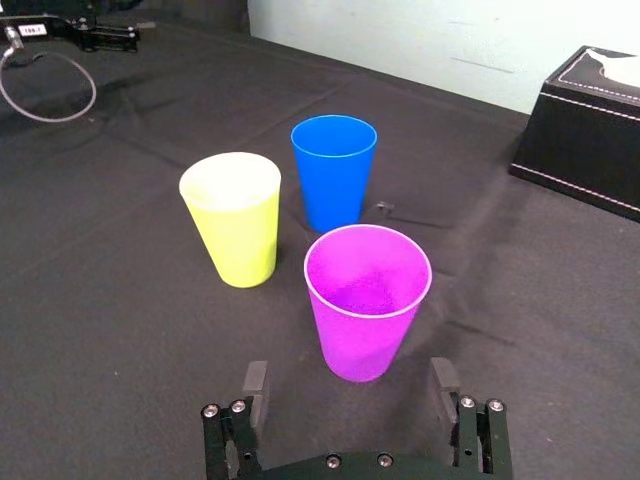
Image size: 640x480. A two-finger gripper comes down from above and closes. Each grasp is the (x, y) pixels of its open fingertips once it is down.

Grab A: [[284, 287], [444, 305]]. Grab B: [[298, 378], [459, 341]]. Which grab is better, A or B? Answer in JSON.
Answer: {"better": "A", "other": "slips"}

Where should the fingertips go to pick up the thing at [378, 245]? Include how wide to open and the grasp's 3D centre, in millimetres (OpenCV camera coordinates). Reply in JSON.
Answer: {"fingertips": [[287, 291], [440, 312]], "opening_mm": 85, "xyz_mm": [21, 31, 217]}

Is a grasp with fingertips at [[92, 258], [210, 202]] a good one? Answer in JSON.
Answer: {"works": false, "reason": "finger_hits_object"}

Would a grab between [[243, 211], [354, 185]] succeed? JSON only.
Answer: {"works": false, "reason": "blocked"}

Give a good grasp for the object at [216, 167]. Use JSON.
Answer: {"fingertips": [[173, 224], [297, 203]]}

